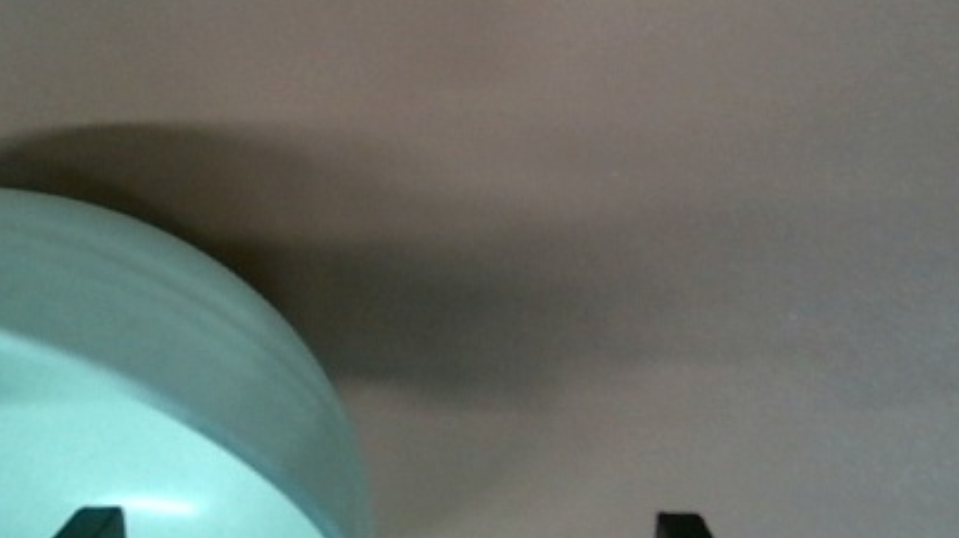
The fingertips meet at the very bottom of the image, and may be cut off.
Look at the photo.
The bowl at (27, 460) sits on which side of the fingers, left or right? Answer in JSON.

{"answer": "left"}

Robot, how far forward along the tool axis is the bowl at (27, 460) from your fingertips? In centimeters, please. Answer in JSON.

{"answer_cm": 4.2}

